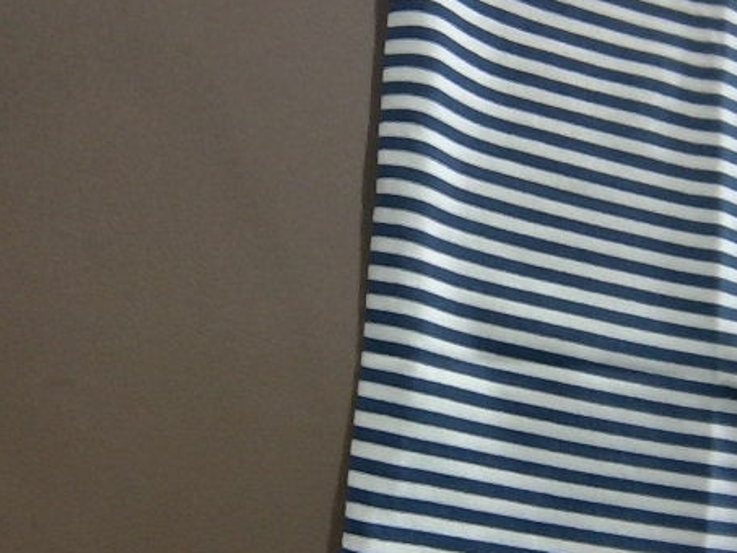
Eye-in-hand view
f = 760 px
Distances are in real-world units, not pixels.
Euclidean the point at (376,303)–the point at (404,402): 22mm
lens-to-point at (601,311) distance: 175mm
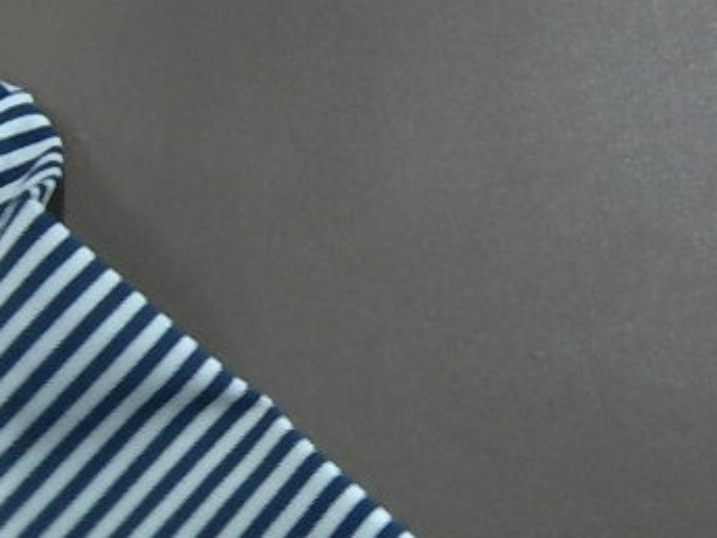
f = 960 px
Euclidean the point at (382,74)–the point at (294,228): 39mm
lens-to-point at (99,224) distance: 206mm
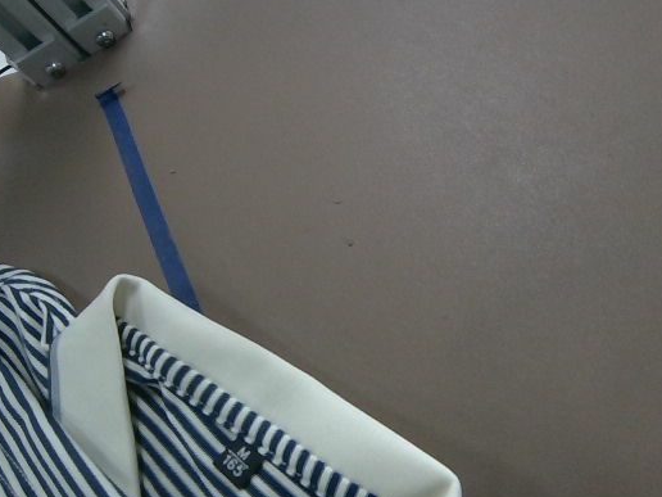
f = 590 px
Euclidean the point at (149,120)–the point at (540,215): 202mm
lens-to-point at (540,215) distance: 228mm
